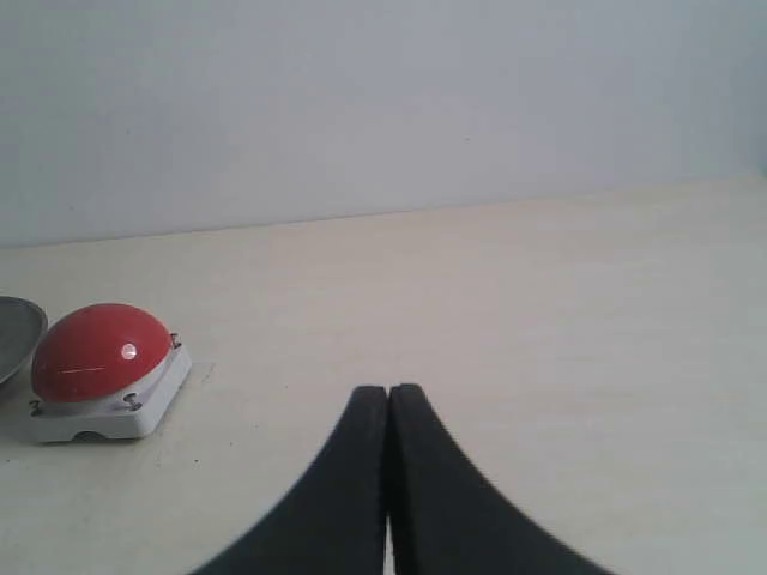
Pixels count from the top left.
the red button seen at 96,358 depth (cm)	38.7
the red button seen at 96,358 horizontal side vs hand	left
